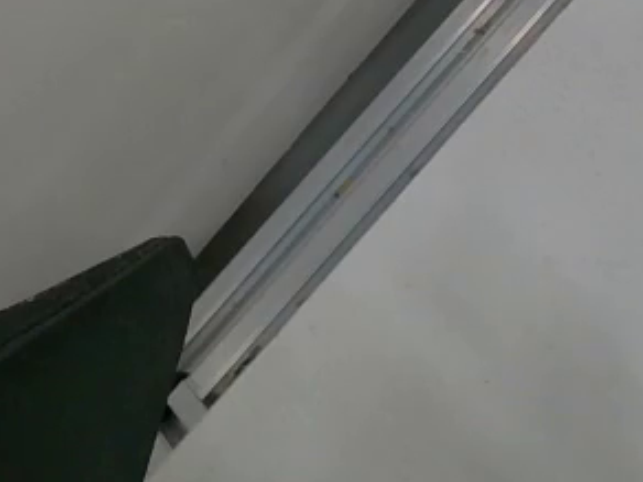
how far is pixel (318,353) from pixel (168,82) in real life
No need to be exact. 11 centimetres
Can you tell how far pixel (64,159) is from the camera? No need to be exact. 31 centimetres
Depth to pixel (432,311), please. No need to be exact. 26 centimetres
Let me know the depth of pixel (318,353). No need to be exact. 28 centimetres
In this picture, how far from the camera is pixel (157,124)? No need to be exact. 33 centimetres
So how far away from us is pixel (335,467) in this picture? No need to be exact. 27 centimetres
